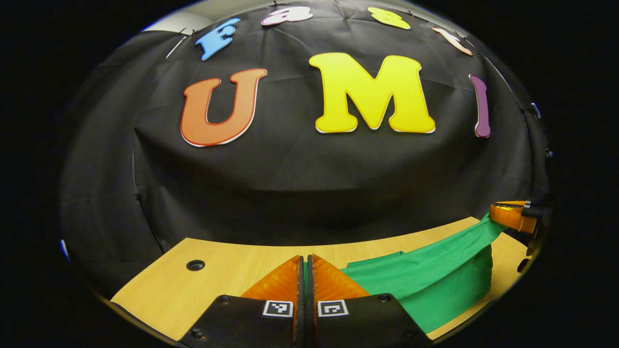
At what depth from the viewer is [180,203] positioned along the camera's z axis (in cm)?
47.2

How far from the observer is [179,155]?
16.44 inches

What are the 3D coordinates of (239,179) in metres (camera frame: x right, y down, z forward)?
(-0.207, 0.008, 0.436)

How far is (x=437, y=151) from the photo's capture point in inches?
14.37

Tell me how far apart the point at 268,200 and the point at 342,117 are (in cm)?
34.7

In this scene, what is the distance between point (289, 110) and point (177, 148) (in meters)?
0.437

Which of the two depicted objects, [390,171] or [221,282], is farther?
[390,171]

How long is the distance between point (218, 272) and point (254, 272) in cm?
9.5

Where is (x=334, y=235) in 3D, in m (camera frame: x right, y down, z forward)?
(0.086, 0.218, 0.466)

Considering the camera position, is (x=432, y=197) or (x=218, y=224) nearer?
(x=432, y=197)

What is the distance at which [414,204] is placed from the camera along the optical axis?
425 millimetres

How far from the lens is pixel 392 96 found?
345 mm

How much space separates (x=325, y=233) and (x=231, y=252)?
298 millimetres

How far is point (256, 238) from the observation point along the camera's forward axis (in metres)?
0.486

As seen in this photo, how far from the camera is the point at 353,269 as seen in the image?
260mm

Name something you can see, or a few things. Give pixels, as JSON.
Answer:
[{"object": "wooden bench", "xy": [193, 290]}, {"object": "green shirt", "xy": [435, 280]}]

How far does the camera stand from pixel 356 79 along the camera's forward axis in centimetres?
35.1

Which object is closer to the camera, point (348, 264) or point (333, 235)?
point (348, 264)
